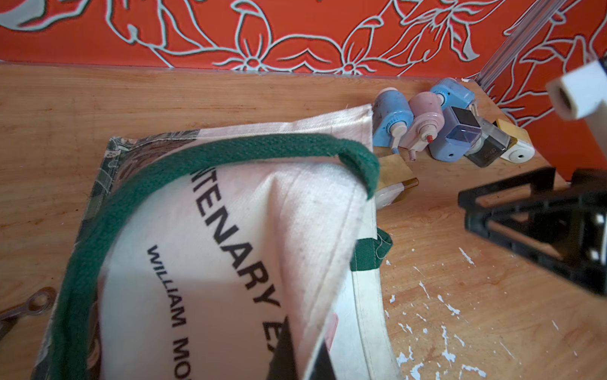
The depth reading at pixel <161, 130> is 38.0 centimetres.
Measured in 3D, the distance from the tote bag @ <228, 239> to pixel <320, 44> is 51.2 centimetres.
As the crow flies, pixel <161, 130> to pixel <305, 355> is 39.7 centimetres.
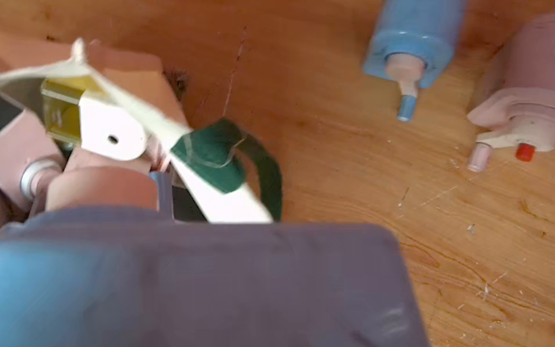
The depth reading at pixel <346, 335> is 6.9 centimetres.
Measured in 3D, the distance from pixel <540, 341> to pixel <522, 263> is 5.0 centimetres.
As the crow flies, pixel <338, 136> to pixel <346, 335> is 31.7 centimetres.
